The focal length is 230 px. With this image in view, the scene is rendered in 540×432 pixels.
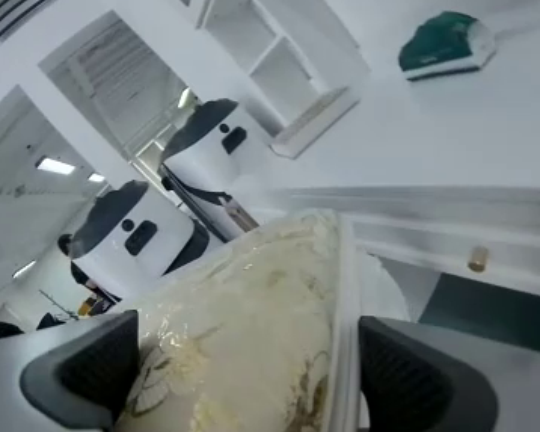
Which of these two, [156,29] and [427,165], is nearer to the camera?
[427,165]

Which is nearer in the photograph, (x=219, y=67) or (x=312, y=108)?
(x=312, y=108)

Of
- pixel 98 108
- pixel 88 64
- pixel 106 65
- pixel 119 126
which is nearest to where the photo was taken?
pixel 88 64

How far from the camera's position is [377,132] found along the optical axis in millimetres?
358

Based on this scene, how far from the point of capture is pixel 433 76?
13.47 inches

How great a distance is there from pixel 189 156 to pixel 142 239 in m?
0.473

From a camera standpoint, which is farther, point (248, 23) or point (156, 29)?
point (156, 29)

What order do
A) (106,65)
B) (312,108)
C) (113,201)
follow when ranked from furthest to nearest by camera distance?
(106,65) > (113,201) > (312,108)

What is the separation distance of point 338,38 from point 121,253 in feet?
3.820

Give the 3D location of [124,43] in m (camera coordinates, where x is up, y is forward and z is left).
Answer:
(2.195, 2.077, 1.774)

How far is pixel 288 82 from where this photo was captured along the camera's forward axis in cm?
85.6

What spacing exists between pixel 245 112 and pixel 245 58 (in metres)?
0.463

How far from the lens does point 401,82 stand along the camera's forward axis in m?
0.433

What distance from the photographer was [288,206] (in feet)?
1.691

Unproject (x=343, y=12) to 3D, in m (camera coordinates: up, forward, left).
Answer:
(0.664, 0.590, -0.260)

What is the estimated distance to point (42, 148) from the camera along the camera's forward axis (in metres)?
2.264

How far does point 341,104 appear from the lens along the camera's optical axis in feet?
1.693

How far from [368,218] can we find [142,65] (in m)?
4.149

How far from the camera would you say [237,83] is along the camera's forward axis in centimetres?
125.0

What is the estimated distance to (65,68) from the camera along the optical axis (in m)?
1.504

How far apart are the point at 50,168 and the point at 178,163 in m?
3.067

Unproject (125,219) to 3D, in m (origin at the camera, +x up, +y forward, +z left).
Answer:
(-0.019, 0.878, 0.629)

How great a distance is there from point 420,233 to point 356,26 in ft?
2.397
